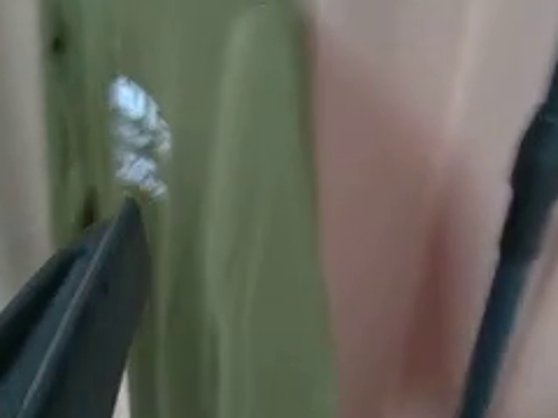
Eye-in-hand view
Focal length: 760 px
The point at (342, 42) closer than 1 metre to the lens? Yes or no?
Yes
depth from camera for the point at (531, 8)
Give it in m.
0.542 metres
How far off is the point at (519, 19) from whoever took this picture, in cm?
54.8 centimetres
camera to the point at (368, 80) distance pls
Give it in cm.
60.4 centimetres
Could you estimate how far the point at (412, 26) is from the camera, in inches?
22.5 inches
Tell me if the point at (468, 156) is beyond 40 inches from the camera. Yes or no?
No
